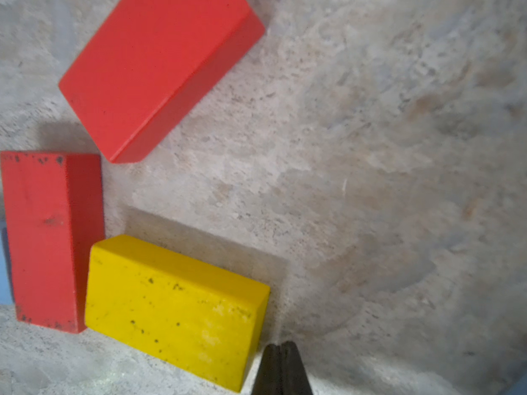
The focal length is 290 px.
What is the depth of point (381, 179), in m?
0.09
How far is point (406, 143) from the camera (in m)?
0.08
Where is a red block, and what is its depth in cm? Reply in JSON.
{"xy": [51, 183], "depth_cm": 9.9}
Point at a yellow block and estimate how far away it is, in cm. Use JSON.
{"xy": [184, 310], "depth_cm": 9.2}
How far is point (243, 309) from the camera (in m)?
0.09
